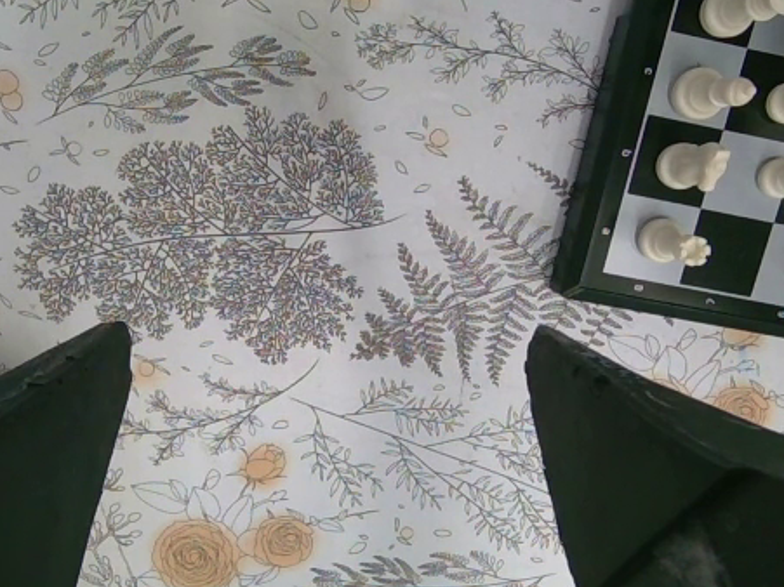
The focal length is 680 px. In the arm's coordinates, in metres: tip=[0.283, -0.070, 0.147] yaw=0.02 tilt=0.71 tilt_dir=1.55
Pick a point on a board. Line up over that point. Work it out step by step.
Board: at (760, 237)
Going straight down, the gripper lands at: (315, 246)
Error right in the picture ≈ 0.180 m
Error up in the picture ≈ 0.007 m
Picture right, in the arm's axes = (cos(yaw), sin(yaw)) = (cos(0.02), sin(0.02)) = (1.000, 0.020)
Picture up, in the arm's axes = (-sin(yaw), cos(yaw)) = (-0.020, 1.000)
Move = error right · picture right + error up · picture up = 0.180 · (1.000, 0.020) + 0.007 · (-0.020, 1.000) = (0.180, 0.011) m
New position = tip + move = (0.283, -0.070) + (0.180, 0.011) = (0.463, -0.059) m
Length of the move = √(0.180² + 0.011²) = 0.180 m
Already lined up (within 0.02 m)? 0.180 ≥ 0.02, so no
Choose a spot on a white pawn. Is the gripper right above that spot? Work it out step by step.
White pawn: at (734, 9)
Going straight down, the gripper lands at: (315, 246)
Error right in the picture ≈ 0.153 m
Error up in the picture ≈ 0.094 m
Picture right, in the arm's axes = (cos(yaw), sin(yaw)) = (cos(0.02), sin(0.02)) = (1.000, 0.020)
Picture up, in the arm's axes = (-sin(yaw), cos(yaw)) = (-0.020, 1.000)
Move = error right · picture right + error up · picture up = 0.153 · (1.000, 0.020) + 0.094 · (-0.020, 1.000) = (0.151, 0.097) m
New position = tip + move = (0.283, -0.070) + (0.151, 0.097) = (0.434, 0.027) m
Length of the move = √(0.151² + 0.097²) = 0.179 m
Lined up (within 0.02 m)? 0.179 ≥ 0.02, so no
